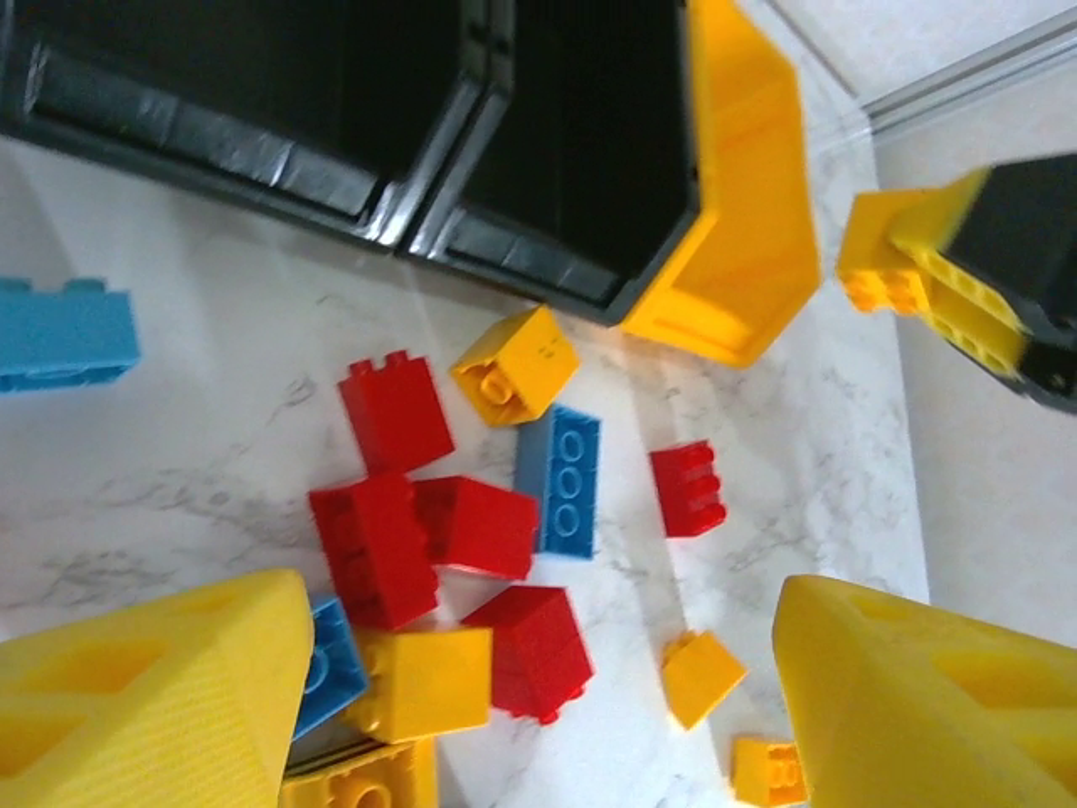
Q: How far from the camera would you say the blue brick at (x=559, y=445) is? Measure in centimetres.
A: 28.3 centimetres
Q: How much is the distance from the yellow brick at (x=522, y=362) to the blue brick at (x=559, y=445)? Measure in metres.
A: 0.043 metres
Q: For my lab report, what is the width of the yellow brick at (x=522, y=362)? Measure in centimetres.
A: 4.8 centimetres
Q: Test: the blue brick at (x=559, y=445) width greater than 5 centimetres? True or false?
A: false
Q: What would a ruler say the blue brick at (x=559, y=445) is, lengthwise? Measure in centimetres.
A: 6.2 centimetres
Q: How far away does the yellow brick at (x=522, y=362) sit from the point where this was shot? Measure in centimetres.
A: 26.1 centimetres
